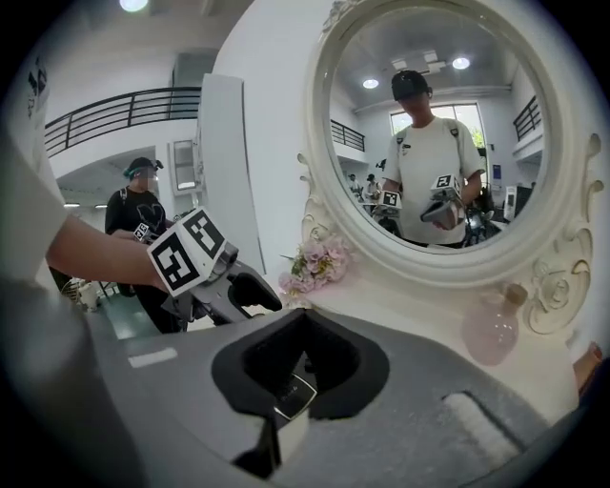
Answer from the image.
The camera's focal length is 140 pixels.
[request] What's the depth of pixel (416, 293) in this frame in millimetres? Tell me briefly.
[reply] 225 mm or so.
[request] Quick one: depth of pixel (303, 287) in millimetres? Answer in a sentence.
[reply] That's 293 mm.
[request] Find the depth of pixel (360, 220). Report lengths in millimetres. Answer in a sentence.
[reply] It's 293 mm away.
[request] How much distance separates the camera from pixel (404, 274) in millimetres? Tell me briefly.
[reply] Roughly 231 mm.
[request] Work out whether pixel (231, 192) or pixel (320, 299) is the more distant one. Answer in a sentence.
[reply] It would be pixel (231, 192).
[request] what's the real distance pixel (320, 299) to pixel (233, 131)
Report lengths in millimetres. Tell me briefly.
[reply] Approximately 968 mm.
